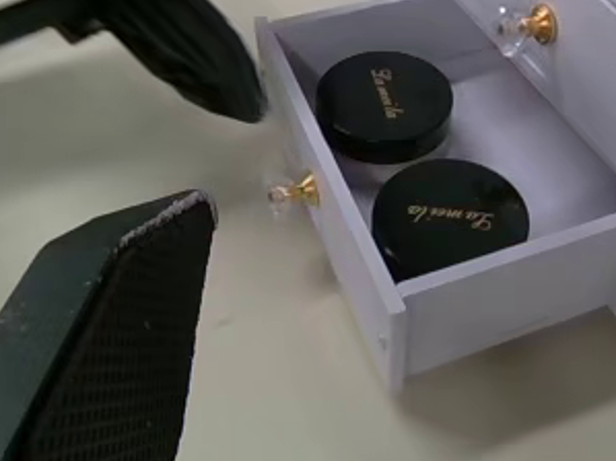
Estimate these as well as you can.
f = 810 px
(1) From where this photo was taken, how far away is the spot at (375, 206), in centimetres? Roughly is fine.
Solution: 27cm.
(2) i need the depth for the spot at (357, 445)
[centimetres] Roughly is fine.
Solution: 26cm.
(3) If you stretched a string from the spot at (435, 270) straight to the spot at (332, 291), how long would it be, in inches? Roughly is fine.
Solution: 2in.
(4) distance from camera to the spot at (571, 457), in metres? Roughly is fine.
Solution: 0.26m.
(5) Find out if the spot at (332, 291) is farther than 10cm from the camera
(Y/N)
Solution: Y.
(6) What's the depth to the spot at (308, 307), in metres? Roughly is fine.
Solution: 0.30m.
